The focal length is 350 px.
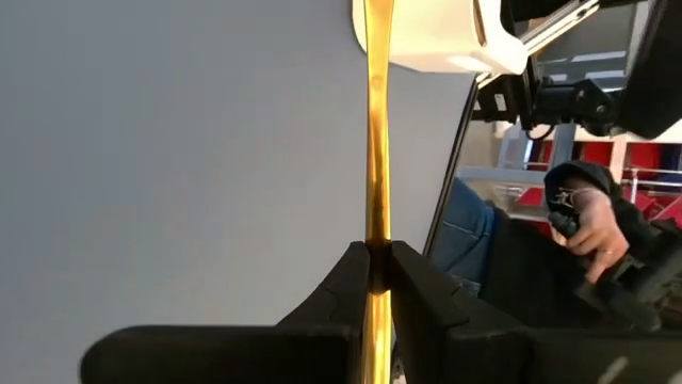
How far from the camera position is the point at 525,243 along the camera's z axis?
66.8 cm

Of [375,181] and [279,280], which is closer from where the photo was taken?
[375,181]

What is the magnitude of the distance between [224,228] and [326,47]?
124 mm

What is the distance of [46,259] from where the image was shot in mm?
117

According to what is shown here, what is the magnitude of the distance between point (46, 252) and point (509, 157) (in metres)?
2.72

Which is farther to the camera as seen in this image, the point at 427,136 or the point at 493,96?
the point at 493,96

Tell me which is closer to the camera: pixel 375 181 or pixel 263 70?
pixel 375 181

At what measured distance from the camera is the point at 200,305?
16.7 cm

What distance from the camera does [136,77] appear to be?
131 mm

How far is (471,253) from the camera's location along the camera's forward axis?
25.24 inches

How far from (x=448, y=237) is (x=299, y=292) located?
43.9 cm

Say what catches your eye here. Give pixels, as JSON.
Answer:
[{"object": "seated person", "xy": [582, 230]}]

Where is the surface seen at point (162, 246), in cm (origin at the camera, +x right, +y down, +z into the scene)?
(-7.8, 2.2, 14.8)

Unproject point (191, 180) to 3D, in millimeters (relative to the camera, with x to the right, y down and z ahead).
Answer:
(-69, -7, 154)

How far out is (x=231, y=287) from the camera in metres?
0.18

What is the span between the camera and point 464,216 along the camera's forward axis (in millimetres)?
629

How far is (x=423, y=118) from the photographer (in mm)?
333

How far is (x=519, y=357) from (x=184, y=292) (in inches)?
6.11
